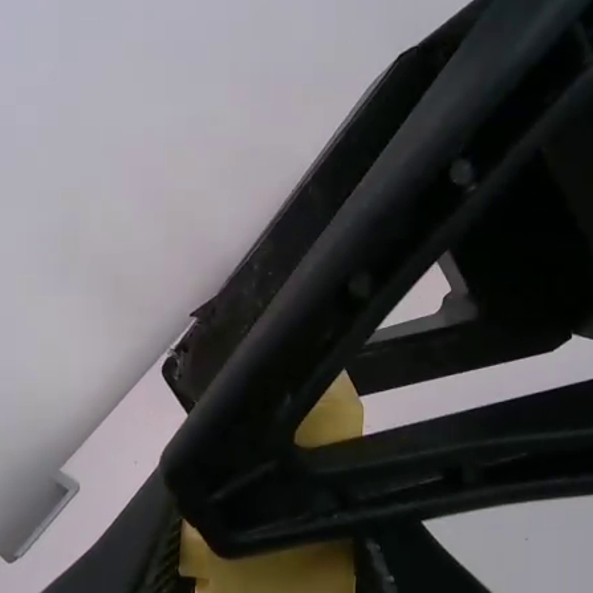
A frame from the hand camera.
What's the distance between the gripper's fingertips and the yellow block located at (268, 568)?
It measures 0.8 in.
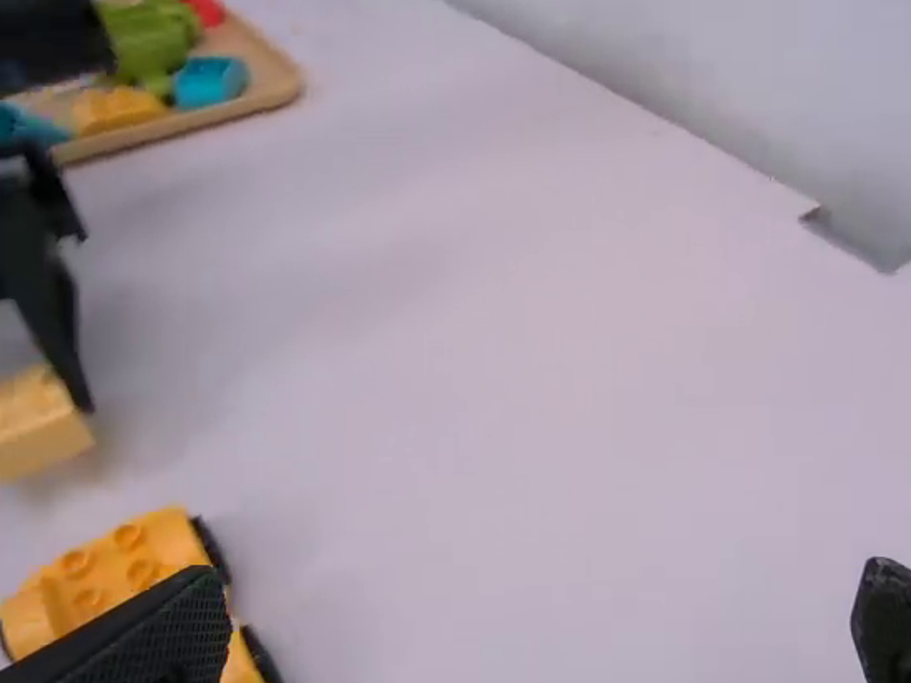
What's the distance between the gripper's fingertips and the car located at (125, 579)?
It measures 7.1 in.
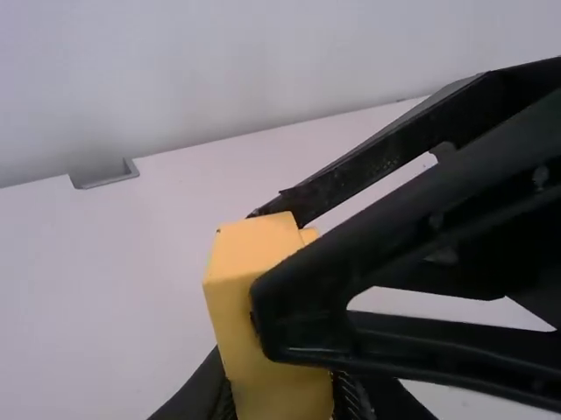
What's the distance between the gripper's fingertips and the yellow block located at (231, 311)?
It measures 1.6 in.
